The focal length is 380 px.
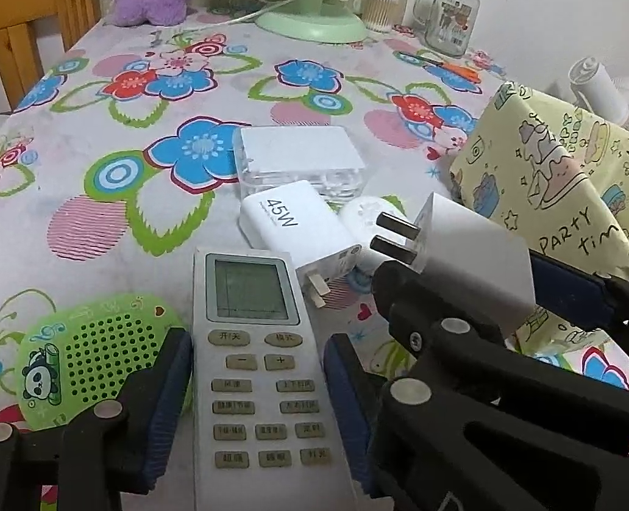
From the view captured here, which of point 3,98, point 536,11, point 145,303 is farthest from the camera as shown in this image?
point 536,11

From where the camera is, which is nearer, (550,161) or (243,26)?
(550,161)

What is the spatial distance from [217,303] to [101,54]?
0.43m

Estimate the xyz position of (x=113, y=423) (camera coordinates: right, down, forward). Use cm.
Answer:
(-4.2, 3.7, 6.7)

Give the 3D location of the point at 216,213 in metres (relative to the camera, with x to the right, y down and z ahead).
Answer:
(-0.061, -0.026, 0.231)

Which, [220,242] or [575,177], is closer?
[575,177]

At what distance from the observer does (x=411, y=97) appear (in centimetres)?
38.8

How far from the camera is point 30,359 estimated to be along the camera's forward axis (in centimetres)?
14.0

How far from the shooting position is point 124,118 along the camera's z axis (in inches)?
11.14

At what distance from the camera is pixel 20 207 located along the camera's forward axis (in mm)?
203

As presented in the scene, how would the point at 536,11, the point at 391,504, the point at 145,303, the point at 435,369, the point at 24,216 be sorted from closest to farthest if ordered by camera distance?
1. the point at 435,369
2. the point at 391,504
3. the point at 145,303
4. the point at 24,216
5. the point at 536,11

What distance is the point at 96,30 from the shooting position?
0.43 meters

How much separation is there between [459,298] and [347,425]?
5.3 cm

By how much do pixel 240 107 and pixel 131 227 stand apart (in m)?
0.16

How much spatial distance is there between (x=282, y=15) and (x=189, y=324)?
477 millimetres

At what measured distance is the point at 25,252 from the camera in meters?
0.18

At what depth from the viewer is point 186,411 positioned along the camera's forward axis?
152mm

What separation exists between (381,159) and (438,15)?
0.39m

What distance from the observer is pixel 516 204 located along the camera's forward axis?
0.687ft

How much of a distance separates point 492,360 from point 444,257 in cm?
4.9

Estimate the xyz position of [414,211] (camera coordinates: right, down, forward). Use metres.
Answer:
(0.073, -0.031, 0.264)

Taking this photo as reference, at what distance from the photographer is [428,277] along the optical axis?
0.375 ft

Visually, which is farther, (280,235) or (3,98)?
(3,98)
